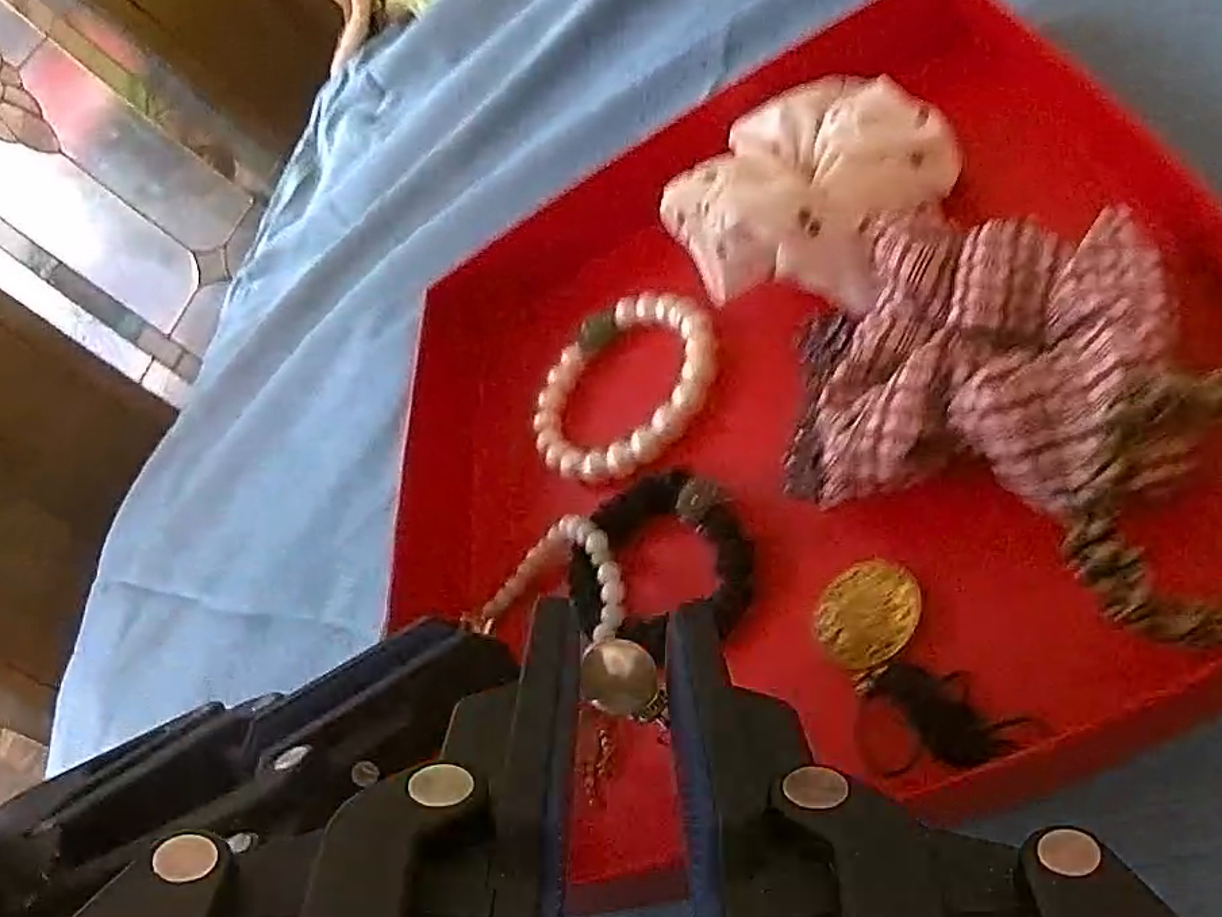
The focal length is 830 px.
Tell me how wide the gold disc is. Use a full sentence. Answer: Width-wise, the gold disc comes in at 25 mm.
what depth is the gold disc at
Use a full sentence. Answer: The distance between the lens and the gold disc is 171 mm.
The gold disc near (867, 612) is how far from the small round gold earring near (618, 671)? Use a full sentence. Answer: As the crow flies, the small round gold earring to the gold disc is 75 mm.
